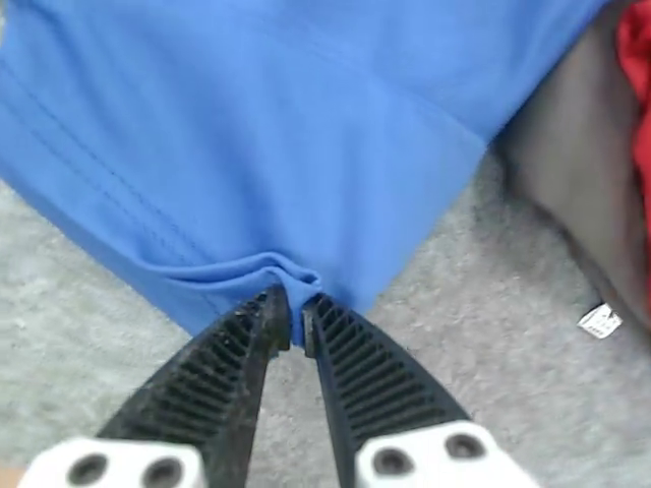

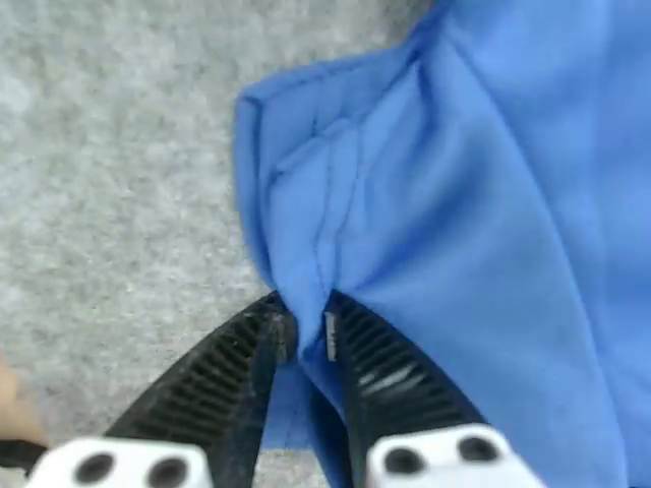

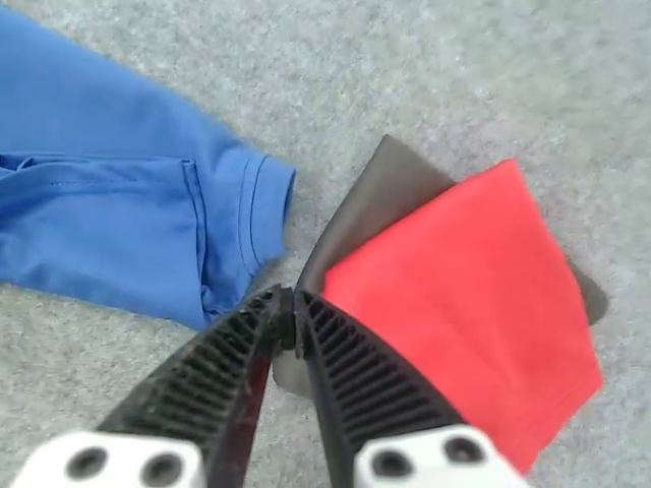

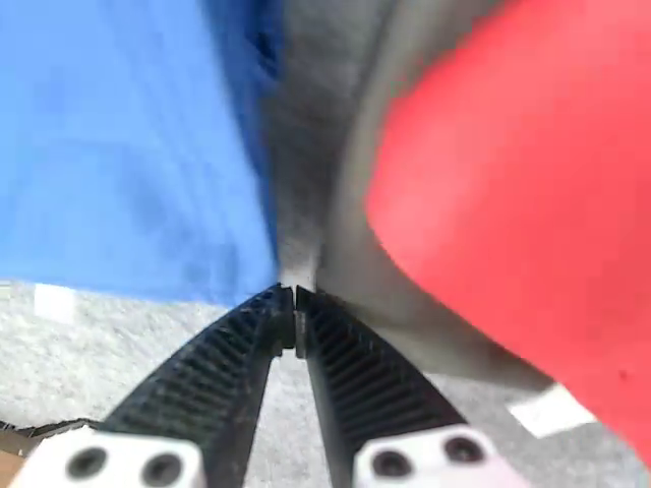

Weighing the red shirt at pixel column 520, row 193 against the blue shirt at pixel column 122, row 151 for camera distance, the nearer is the red shirt.
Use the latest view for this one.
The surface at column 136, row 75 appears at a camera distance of 113 mm.
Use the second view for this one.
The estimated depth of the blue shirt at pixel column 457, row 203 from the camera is 107 mm.
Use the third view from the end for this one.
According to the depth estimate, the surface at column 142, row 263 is 113 mm from the camera.
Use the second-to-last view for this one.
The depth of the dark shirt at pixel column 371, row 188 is 264 mm.
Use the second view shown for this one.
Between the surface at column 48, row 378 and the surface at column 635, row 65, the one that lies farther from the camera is the surface at column 48, row 378.
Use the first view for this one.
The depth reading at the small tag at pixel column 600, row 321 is 197 mm.
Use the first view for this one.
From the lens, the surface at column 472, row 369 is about 183 mm away.
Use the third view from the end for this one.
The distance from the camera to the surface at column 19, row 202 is 105 mm.
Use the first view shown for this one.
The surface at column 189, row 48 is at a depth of 125 mm.
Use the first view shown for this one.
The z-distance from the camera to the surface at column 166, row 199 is 135 mm.
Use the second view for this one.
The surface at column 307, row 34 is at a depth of 91 mm.
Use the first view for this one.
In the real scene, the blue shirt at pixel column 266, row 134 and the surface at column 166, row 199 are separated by 35 mm, point to point.
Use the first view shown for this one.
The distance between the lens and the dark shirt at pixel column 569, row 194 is 144 mm.
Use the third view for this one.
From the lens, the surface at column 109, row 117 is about 241 mm away.
